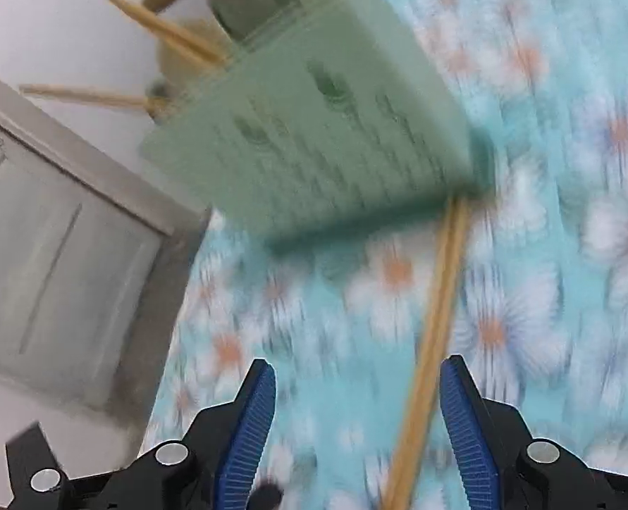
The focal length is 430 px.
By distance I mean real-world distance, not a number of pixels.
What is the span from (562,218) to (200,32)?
0.240 m

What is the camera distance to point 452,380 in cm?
10.3

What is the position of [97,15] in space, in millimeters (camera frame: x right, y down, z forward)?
(-858, -919, 1336)

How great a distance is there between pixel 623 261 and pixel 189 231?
1635mm

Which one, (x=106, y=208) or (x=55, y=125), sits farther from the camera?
(x=106, y=208)

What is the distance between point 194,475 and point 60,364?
162.6cm

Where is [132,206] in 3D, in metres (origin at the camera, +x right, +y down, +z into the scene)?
(-0.742, -0.199, 1.648)

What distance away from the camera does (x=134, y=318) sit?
64.39 inches

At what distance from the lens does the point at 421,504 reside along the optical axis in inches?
6.46

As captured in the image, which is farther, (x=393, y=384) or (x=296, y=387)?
(x=296, y=387)

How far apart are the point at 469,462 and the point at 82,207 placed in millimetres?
1746

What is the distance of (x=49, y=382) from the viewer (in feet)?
4.327

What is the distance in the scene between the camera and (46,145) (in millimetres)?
1381

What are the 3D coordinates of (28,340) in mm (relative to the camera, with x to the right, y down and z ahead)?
(-1037, 295, 1293)

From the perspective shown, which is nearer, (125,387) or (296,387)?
(296,387)

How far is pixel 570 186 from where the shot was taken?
0.186 metres

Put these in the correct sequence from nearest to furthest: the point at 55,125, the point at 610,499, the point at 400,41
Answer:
1. the point at 610,499
2. the point at 400,41
3. the point at 55,125

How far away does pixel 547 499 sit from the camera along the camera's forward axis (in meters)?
0.058

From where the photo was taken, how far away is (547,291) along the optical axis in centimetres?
17.3

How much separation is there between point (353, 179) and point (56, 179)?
161.2cm

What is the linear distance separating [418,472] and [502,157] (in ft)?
0.570

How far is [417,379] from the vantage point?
195 millimetres

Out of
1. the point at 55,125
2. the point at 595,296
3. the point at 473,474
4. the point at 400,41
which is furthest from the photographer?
the point at 55,125
